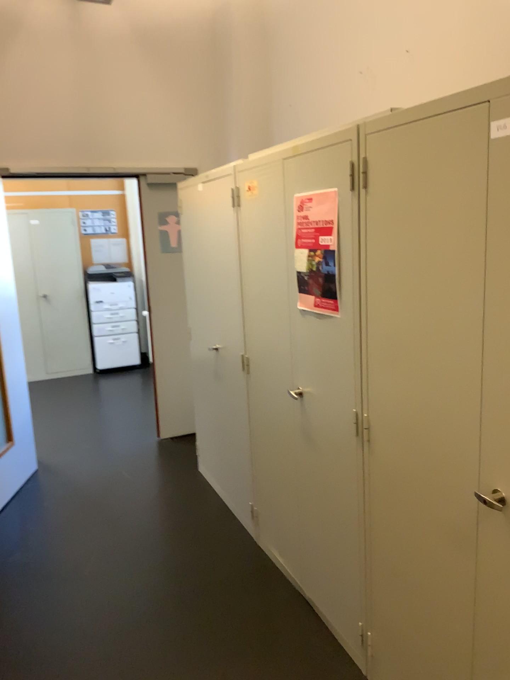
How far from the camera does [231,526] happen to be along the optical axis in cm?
311

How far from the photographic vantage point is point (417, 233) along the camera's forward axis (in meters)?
1.50

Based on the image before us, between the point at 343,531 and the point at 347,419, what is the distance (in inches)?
17.4

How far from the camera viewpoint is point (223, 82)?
13.7ft

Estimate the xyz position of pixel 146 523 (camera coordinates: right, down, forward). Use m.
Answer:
(-0.60, 1.07, 3.18)

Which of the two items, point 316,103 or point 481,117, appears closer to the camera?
point 481,117

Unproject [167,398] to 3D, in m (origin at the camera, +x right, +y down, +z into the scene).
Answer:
(-0.69, 0.53, 4.54)

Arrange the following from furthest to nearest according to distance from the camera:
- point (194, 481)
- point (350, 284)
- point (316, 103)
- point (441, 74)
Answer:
1. point (194, 481)
2. point (316, 103)
3. point (441, 74)
4. point (350, 284)

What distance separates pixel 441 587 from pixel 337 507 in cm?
55

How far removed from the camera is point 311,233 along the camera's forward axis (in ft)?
6.74

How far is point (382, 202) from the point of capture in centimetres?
164

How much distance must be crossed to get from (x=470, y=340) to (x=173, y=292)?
3.36m

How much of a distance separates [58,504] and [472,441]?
2780 millimetres

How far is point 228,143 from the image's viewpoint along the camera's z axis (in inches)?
167

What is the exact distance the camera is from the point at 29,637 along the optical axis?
2.33 meters

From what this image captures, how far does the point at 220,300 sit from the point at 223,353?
0.30 metres

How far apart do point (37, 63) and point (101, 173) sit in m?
0.78

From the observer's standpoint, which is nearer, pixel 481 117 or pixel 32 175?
pixel 481 117

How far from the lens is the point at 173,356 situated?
4.48m

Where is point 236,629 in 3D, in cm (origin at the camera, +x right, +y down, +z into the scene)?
(-7, 121, 231)

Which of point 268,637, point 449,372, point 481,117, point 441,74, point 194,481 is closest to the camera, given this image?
point 481,117

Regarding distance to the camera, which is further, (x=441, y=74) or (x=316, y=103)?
(x=316, y=103)

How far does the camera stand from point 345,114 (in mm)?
3168
